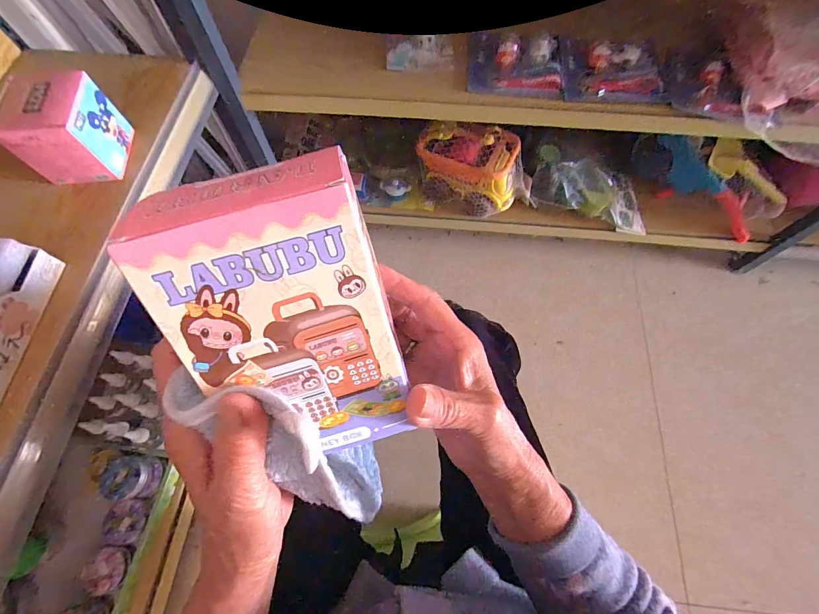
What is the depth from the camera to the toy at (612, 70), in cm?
62.9
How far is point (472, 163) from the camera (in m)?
0.774
